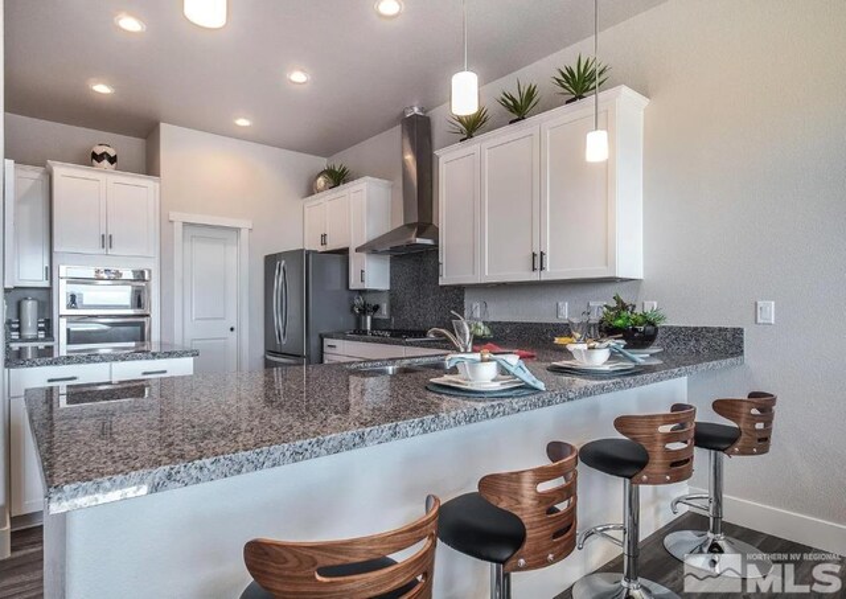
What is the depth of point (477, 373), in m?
1.41
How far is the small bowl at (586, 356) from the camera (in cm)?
183.7
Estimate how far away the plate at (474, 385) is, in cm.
143.8
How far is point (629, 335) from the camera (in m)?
2.57
